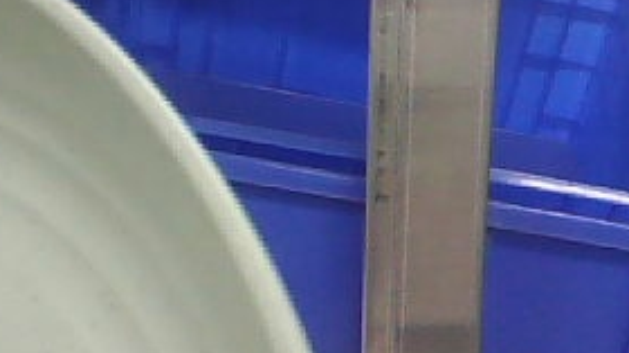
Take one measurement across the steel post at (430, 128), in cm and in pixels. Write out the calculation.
Physical span ≈ 6.8 cm
Edges: (369, 125), (490, 131)
Span in pixels = sqrt((490 - 369)^2 + (131 - 125)^2) = 121 px
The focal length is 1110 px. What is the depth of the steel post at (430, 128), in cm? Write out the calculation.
Distance = focal length * physical span / span in pixels = 1110 * 6.8 / 121 = 62.4 cm
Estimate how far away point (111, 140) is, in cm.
13.7
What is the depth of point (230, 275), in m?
0.13
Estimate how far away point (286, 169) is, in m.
0.67
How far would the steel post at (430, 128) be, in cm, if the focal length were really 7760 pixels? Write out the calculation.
Distance = focal length * physical span / span in pixels = 7760 * 6.8 / 121 = 436.1 cm
